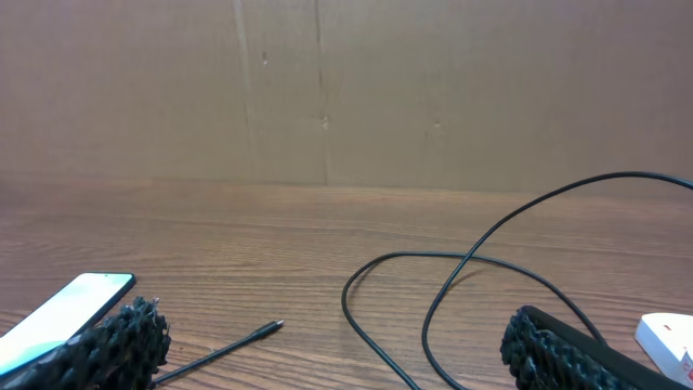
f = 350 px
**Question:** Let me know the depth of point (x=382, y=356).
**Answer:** 297 millimetres.

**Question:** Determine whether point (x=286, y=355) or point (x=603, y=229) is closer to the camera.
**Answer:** Point (x=286, y=355).

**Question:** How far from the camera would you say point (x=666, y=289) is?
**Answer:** 358 millimetres.

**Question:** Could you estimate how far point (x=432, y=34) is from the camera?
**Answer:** 516 millimetres.

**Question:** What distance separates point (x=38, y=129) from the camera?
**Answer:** 755 millimetres.

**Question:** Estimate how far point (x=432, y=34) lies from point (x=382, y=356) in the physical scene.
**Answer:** 444 millimetres.

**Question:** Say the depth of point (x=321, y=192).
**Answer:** 629 millimetres.

